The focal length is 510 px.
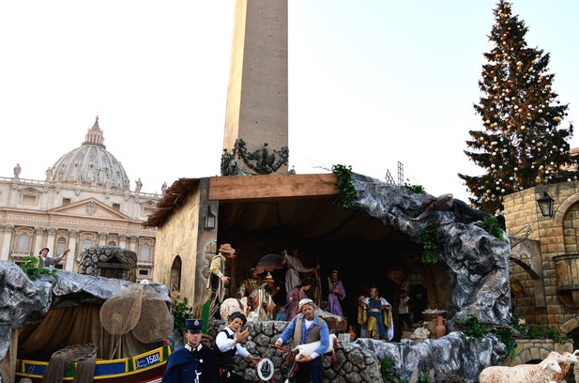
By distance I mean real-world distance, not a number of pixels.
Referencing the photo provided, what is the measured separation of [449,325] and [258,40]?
27.6ft

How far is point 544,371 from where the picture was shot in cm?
741

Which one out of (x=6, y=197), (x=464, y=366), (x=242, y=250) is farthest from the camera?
(x=6, y=197)

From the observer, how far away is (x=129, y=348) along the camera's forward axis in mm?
7593

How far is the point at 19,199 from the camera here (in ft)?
231

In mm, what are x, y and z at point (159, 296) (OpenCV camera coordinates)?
(-1857, 1491, 7294)

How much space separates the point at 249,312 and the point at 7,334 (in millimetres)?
4333

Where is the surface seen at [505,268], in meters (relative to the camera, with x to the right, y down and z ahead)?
(4.87, 1.75, 11.45)

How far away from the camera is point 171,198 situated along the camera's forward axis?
11906 mm

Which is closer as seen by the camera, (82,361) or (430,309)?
(82,361)

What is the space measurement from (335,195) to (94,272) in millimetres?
8669

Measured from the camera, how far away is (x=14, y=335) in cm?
645

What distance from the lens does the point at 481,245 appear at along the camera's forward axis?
38.0ft

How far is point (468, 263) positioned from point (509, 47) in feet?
51.0

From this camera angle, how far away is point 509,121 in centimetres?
2270

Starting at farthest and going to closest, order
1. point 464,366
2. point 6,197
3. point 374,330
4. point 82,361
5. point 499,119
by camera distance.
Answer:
point 6,197 > point 499,119 > point 374,330 > point 464,366 > point 82,361

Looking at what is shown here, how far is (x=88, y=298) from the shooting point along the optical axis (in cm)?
737

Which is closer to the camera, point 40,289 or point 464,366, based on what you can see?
point 40,289

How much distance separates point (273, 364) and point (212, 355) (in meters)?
2.83

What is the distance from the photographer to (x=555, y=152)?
71.5ft

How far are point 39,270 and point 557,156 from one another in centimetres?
2099

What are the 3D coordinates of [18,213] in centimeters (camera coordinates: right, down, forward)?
(-3607, 295, 6864)

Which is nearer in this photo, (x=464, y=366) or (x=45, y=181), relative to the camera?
(x=464, y=366)
